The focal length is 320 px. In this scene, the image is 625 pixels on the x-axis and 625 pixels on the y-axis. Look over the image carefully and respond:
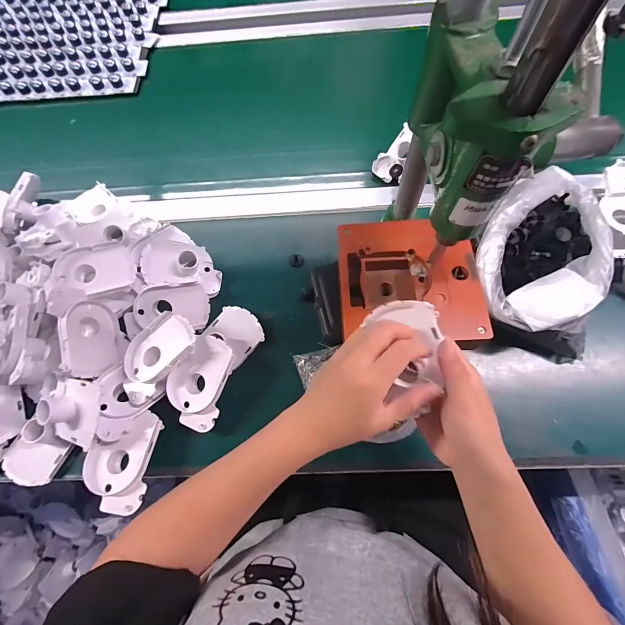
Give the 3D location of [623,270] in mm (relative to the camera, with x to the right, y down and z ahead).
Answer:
(383, -52, 400)

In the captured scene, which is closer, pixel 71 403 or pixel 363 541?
pixel 363 541

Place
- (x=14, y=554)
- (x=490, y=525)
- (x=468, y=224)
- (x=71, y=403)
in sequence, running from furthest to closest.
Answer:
1. (x=14, y=554)
2. (x=71, y=403)
3. (x=490, y=525)
4. (x=468, y=224)

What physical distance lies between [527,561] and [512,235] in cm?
33.3

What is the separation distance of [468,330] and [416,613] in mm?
240

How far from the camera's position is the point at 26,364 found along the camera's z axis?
34.7cm

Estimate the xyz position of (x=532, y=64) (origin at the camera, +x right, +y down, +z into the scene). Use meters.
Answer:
(0.105, -0.118, 0.155)

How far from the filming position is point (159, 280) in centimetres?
42.2

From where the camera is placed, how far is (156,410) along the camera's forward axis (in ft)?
1.214

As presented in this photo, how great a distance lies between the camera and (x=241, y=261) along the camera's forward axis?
0.459 metres

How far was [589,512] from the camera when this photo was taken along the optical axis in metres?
0.446

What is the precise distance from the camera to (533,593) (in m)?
0.257

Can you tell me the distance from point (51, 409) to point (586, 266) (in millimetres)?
596

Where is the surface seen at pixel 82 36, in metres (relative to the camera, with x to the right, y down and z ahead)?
(-0.450, -0.542, 0.636)

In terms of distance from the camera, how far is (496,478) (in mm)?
253

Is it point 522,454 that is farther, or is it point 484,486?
point 522,454

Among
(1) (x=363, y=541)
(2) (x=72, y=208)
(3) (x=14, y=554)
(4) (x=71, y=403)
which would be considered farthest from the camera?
(3) (x=14, y=554)

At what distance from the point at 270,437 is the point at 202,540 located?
0.101m

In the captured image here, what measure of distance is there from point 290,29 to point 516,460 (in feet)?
2.880

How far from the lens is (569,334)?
362mm

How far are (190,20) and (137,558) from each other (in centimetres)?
92.8

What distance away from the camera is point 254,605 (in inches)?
9.02
